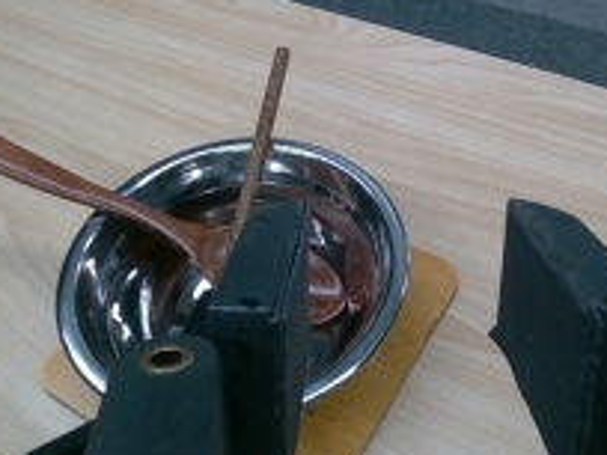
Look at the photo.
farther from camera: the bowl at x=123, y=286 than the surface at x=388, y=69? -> No.
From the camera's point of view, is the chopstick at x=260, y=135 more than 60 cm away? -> No.
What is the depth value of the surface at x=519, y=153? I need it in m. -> The surface at x=519, y=153 sits about 0.339 m away.
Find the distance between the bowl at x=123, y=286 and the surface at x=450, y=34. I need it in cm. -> I'd say 124.9 cm.
